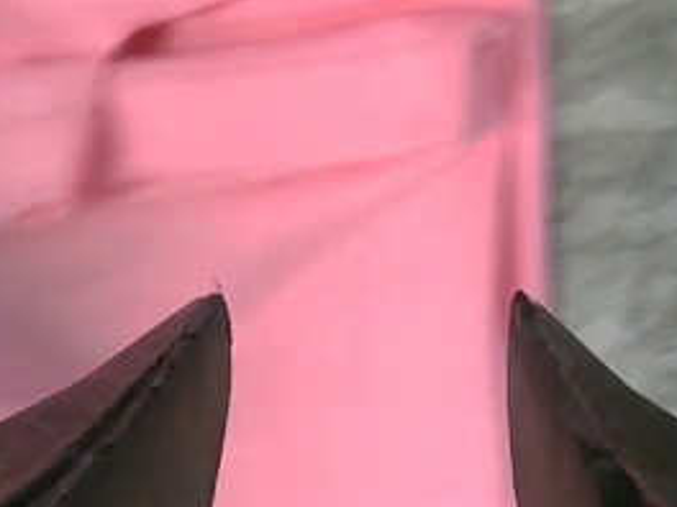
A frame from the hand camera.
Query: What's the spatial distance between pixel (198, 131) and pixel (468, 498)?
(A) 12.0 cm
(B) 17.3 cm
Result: A
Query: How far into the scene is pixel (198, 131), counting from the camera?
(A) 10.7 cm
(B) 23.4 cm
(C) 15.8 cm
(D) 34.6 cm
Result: B
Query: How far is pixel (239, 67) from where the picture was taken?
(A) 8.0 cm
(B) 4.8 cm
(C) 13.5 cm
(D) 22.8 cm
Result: D
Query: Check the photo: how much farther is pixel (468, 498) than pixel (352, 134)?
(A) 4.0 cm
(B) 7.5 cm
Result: A
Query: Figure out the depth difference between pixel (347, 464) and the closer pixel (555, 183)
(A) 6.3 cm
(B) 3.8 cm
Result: B
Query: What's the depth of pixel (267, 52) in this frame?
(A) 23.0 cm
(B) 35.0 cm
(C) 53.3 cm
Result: A
